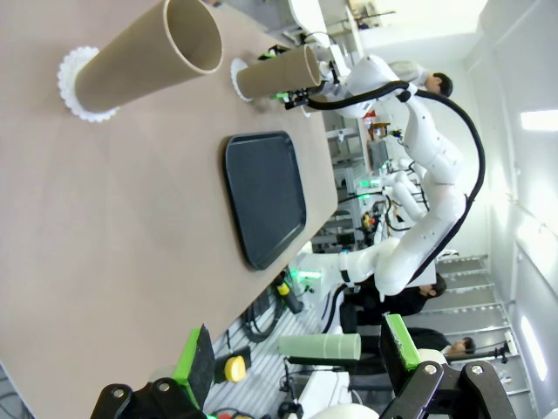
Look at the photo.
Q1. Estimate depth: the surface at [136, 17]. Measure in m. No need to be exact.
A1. roughly 0.36 m

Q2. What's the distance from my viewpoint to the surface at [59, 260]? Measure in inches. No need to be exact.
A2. roughly 10 in

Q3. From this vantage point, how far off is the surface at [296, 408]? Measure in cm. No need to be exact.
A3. roughly 89 cm

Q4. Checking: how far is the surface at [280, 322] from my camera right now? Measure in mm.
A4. roughly 1001 mm

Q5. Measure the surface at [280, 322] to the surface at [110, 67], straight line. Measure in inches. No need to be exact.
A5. roughly 36 in

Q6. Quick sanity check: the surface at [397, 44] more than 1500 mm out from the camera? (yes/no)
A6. yes

